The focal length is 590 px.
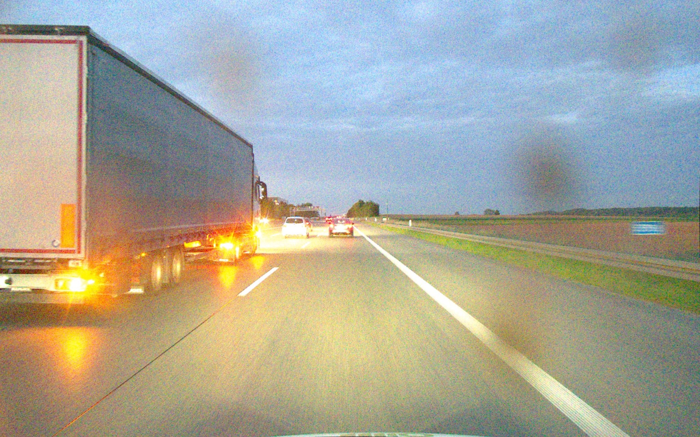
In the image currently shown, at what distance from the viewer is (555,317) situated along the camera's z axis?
9142 millimetres

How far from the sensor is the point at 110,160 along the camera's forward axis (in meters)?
8.72

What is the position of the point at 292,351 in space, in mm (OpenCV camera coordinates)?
(-721, 1480, 6681)

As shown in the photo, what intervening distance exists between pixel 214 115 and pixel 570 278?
10.0 metres

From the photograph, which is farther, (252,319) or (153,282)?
(153,282)

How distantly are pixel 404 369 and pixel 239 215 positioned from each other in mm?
13791

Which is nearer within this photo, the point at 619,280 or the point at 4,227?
the point at 4,227

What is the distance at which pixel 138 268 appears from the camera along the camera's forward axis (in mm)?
10170

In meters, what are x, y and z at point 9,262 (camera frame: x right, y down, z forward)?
(-3.88, 0.51, 6.58)

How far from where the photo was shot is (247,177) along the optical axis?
20.6m

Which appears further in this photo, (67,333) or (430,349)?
(67,333)

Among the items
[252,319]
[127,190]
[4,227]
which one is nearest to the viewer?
[4,227]

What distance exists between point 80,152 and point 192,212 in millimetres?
5551

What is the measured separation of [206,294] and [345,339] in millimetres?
5001

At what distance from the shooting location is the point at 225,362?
20.2ft

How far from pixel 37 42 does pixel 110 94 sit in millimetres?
2097

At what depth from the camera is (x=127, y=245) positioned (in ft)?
30.8

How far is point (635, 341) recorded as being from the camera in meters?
7.36

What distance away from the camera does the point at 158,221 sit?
36.3 ft

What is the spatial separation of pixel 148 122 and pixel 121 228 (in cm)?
221

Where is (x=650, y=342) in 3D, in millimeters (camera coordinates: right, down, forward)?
(3685, 1519, 7346)

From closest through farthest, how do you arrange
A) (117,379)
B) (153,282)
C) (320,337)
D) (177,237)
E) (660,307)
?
(117,379) < (320,337) < (660,307) < (153,282) < (177,237)

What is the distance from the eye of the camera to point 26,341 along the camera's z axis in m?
7.05
